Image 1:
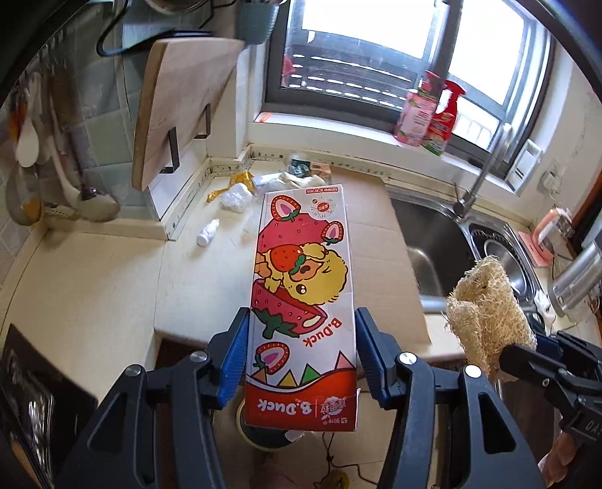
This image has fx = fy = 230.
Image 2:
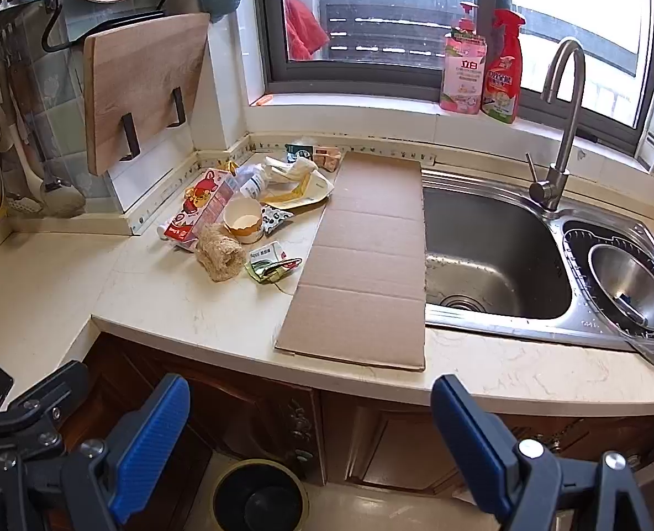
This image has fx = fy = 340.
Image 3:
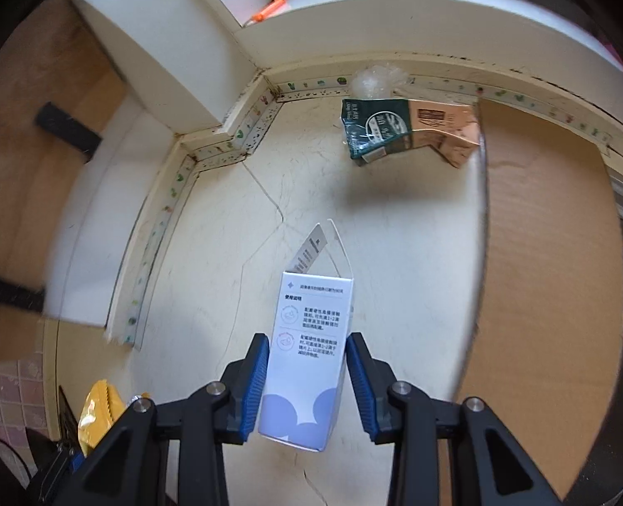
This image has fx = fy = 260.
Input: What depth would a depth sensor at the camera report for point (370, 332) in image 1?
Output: ~89 mm
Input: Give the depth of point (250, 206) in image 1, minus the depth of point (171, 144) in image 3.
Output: 227 mm
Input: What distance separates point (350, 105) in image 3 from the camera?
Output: ~171 mm
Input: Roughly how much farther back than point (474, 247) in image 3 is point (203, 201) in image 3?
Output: ~116 mm
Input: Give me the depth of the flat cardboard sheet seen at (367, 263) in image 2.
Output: ~457 mm
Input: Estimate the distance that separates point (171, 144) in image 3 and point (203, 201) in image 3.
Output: ~101 mm
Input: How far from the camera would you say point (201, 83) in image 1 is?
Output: ~282 mm
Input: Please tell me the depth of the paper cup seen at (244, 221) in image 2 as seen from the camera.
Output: ~475 mm
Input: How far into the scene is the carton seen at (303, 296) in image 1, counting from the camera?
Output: ~105 mm
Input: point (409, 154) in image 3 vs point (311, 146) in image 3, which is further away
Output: Point (311, 146) in image 3
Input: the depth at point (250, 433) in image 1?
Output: ~643 mm
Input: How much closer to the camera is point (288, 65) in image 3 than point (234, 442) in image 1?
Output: 469 mm
